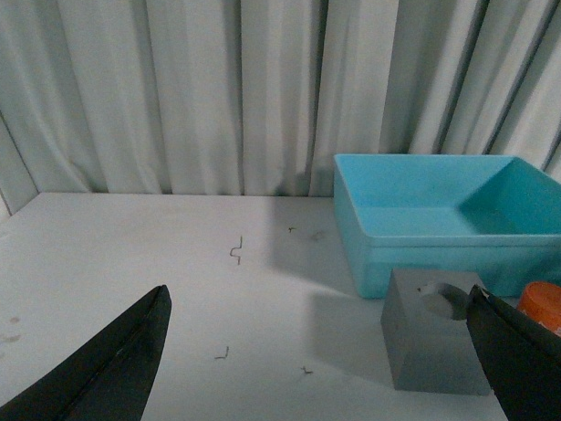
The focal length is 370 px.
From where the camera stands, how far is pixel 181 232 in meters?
0.57

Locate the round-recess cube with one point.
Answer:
[433,339]

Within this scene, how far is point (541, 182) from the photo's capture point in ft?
1.80

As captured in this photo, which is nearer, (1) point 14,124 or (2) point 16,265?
(2) point 16,265

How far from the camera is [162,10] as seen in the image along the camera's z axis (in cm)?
50.2

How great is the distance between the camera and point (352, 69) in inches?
21.09

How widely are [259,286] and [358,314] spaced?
0.430 ft

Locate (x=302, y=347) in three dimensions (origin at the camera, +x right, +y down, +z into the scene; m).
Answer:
(0.024, 0.150, 0.396)

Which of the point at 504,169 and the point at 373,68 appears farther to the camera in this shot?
the point at 504,169

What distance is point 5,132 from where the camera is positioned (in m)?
0.60

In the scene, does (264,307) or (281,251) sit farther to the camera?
(281,251)

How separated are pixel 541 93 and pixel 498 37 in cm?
12.2

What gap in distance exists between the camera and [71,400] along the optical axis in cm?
6.1

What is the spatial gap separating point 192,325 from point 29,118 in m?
0.45

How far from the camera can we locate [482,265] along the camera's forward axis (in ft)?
1.40

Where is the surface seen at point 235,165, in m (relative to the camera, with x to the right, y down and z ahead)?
(-0.079, -0.079, 0.644)

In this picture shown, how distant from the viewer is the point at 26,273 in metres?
0.49

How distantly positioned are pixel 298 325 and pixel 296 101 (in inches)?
13.39
